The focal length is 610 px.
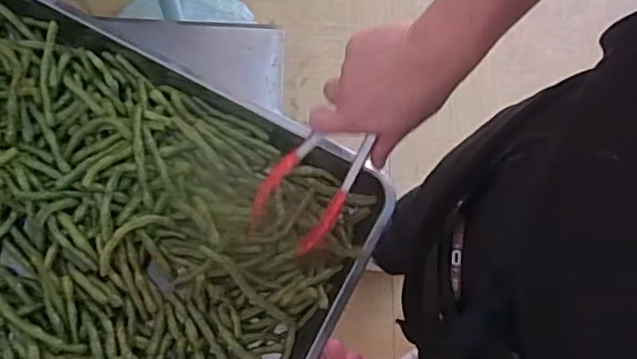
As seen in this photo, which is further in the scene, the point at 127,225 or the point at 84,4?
the point at 84,4

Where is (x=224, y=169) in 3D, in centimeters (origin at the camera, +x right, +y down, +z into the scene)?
(-9.5, -0.9, 61.4)

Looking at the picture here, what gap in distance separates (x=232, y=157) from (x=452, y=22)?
270mm

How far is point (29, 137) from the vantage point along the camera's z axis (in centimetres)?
60.8

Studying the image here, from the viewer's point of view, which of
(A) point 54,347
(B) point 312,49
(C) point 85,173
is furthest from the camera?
(B) point 312,49

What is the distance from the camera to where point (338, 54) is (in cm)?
142.4

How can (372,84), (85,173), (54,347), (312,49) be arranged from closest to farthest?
1. (372,84)
2. (54,347)
3. (85,173)
4. (312,49)

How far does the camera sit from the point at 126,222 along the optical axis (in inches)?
23.08

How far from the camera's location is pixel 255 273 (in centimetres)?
59.4

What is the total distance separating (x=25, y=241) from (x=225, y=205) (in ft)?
0.642

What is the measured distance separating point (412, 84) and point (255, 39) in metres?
0.256

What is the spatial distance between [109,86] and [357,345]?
82.2 centimetres

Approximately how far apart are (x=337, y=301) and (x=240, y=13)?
95.9 centimetres

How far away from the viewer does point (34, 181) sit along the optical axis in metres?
0.595

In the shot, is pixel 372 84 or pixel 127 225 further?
pixel 127 225

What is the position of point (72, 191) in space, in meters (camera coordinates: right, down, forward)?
(-0.242, 0.013, 0.602)

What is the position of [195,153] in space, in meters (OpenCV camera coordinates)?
(-0.124, -0.025, 0.619)

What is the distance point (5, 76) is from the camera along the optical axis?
619 millimetres

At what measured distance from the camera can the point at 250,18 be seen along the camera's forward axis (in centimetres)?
138.1

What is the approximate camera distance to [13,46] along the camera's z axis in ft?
2.010

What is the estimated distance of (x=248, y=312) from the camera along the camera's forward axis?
0.590 m

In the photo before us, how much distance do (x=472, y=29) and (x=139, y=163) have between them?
1.095 ft

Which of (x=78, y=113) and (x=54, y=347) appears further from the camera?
(x=78, y=113)
